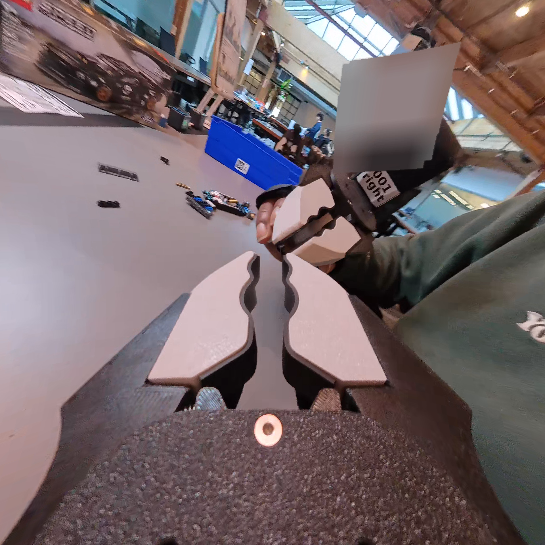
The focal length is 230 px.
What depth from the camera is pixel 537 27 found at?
295.7 cm

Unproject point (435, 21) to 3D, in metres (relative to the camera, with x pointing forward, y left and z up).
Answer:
(3.545, -2.529, 3.889)

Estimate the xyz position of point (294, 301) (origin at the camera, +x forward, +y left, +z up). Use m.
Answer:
(0.091, -0.009, -0.011)

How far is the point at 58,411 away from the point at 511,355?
33.7cm

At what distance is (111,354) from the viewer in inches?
6.26

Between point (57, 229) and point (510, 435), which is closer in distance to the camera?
point (510, 435)

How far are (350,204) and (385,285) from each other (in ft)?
0.818

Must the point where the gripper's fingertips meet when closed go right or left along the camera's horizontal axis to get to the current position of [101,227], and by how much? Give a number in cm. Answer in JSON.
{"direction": "left", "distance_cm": 17.9}

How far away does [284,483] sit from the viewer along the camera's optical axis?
42 millimetres

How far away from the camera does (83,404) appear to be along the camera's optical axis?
56 millimetres

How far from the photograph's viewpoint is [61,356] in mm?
144

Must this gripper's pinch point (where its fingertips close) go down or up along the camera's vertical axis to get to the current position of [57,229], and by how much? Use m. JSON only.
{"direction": "up", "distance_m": 0.031}

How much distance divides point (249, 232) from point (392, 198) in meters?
0.255

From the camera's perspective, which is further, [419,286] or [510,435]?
[419,286]

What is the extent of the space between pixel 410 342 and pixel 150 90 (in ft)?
2.326

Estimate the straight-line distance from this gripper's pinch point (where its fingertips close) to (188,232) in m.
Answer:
0.217

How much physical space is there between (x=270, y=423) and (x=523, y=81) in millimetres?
6266

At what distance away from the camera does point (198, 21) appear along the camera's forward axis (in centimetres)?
478.8

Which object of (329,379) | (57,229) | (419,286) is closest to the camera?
(329,379)

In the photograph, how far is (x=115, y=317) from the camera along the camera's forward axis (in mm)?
180

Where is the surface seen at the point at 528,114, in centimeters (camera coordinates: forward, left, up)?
(394.0, -440.5, 272.7)

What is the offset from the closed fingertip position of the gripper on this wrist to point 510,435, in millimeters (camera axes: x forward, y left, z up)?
(27, -178, -131)

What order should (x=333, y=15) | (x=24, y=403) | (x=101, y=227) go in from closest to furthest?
(x=24, y=403) < (x=101, y=227) < (x=333, y=15)

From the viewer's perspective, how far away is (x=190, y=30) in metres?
4.614

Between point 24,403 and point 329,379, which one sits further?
point 24,403

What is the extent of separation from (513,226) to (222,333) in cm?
38.2

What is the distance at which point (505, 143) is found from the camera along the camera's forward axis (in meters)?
4.740
